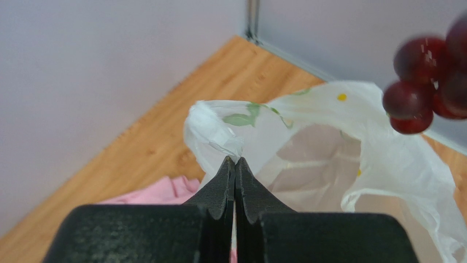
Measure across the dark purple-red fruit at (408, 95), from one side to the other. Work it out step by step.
Physical span ≈ 1.5 cm
Edges: (406, 118), (410, 83)
Span in the image = sqrt((410 - 406)^2 + (118 - 83)^2) = 35 px
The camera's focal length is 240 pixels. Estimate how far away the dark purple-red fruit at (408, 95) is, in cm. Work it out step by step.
Distance = focal length * physical span / span in the image = 240 * 1.5 / 35 = 10.3 cm
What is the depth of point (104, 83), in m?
0.414
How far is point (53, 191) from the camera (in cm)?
45.4
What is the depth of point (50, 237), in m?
0.415
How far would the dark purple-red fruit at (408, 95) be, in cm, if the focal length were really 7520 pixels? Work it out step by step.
Distance = focal length * physical span / span in the image = 7520 * 1.5 / 35 = 322.3 cm
